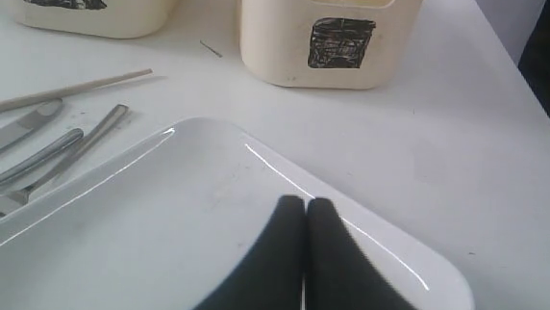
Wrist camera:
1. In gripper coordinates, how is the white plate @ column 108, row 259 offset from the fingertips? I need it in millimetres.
Left: 108mm / down: 101mm / forward: 119mm.
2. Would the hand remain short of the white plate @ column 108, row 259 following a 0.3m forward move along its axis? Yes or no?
No.
